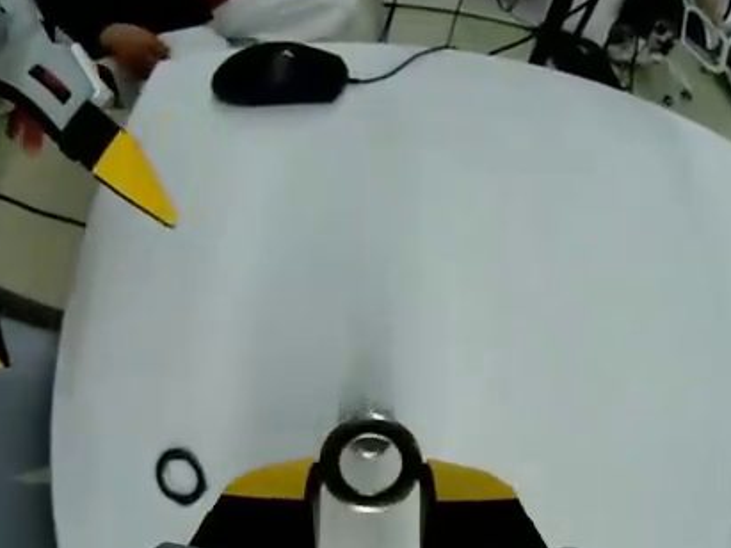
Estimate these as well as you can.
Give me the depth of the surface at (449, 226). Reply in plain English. From the lens, the surface at (449, 226) is about 0.239 metres away.
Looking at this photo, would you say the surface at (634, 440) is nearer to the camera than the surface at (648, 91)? Yes.
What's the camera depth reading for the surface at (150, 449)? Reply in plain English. The surface at (150, 449) sits 0.184 metres from the camera.
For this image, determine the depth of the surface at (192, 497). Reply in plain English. From the viewpoint of this photo, the surface at (192, 497) is 0.174 metres away.
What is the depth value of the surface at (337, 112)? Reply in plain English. In this image, the depth of the surface at (337, 112) is roughly 0.272 metres.
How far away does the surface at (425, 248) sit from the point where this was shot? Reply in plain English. The distance between the lens and the surface at (425, 248) is 0.233 metres.
